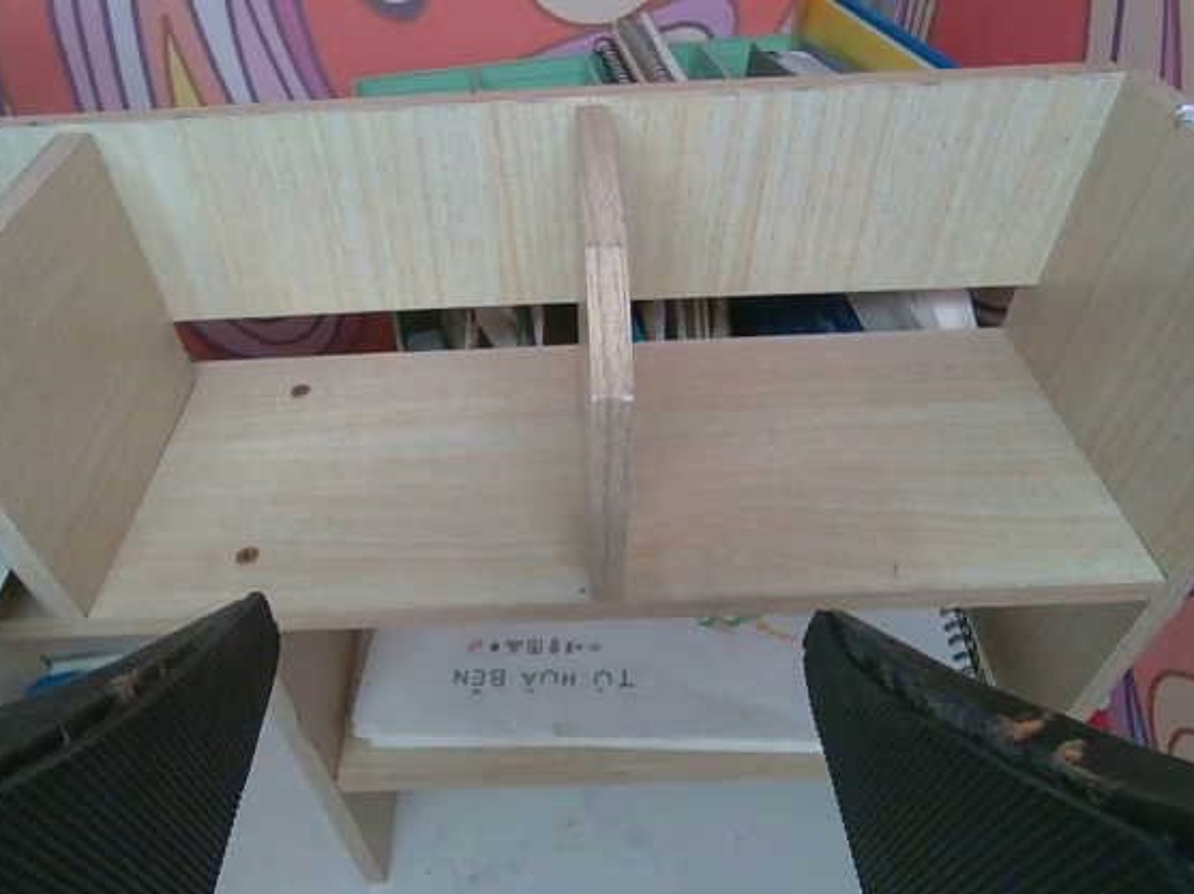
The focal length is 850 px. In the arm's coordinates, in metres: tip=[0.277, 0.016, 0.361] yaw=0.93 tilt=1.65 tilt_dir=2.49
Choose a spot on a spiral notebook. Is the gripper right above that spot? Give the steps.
Spiral notebook: at (663, 684)
Going straight down, the gripper lands at: (565, 874)
Gap right in the image ≈ 0.042 m
Gap up in the image ≈ 0.128 m
Image right, in the arm's axes = (cos(yaw), sin(yaw)) = (cos(0.93), sin(0.93)) = (0.598, 0.802)
Image up, in the arm's axes = (-sin(yaw), cos(yaw)) = (-0.802, 0.598)
Move = gap right × image right + gap up × image up = 0.042 × (0.598, 0.802) + 0.128 × (-0.802, 0.598) = (-0.078, 0.110) m
New position = tip + move = (0.277, 0.016) + (-0.078, 0.110) = (0.199, 0.126) m
Length of the move = √((-0.078)² + 0.110²) = 0.135 m
Lined up (within 0.02 m)? 0.135 ≥ 0.02, so no
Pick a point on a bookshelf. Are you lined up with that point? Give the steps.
Bookshelf: at (1030, 472)
Going straight down, the gripper lands at: (565, 874)
Gap right in the image ≈ 0.176 m
Gap up in the image ≈ 0.144 m
Image right, in the arm's axes = (cos(yaw), sin(yaw)) = (cos(0.93), sin(0.93)) = (0.598, 0.802)
Image up, in the arm's axes = (-sin(yaw), cos(yaw)) = (-0.802, 0.598)
Move = gap right × image right + gap up × image up = 0.176 × (0.598, 0.802) + 0.144 × (-0.802, 0.598) = (-0.010, 0.227) m
New position = tip + move = (0.277, 0.016) + (-0.010, 0.227) = (0.267, 0.243) m
Length of the move = √((-0.010)² + 0.227²) = 0.227 m
Lined up (within 0.02 m)? 0.227 ≥ 0.02, so no
